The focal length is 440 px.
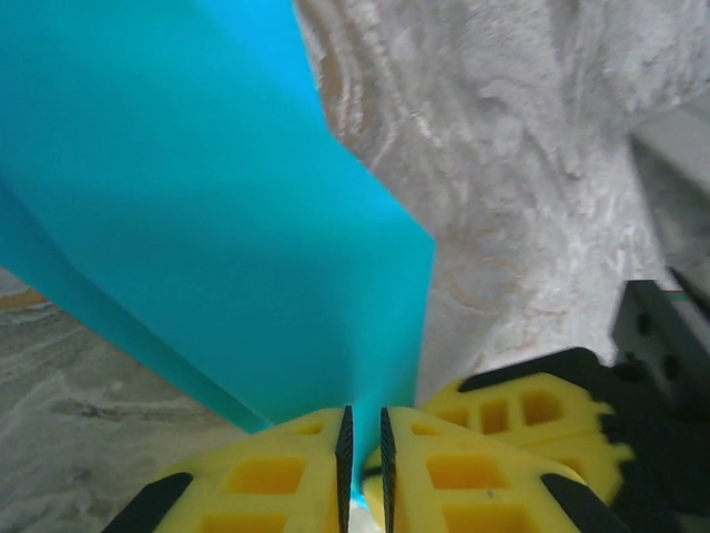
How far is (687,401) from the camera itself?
3.89 inches

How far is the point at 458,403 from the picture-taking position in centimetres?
12.2

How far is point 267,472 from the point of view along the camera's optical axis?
71 mm

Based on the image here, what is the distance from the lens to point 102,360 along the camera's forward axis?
7.0 cm

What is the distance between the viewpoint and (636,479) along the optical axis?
88mm

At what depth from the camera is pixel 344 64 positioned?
9.8 cm

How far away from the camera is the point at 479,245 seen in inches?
6.31

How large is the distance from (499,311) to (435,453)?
0.124 meters

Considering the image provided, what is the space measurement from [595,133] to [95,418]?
0.264m

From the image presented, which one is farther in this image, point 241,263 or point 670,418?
point 670,418

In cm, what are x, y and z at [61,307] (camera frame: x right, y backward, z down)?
(-4.5, -6.4, 0.6)

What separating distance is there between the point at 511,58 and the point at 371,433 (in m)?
0.137

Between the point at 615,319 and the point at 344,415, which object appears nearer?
the point at 344,415

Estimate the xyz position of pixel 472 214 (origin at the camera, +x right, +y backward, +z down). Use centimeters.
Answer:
(3.9, -15.2, -1.8)

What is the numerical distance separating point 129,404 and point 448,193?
10.5 cm

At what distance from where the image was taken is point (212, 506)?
0.183 ft

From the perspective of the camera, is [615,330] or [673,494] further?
[615,330]

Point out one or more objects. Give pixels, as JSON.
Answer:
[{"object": "paper", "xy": [222, 222]}]
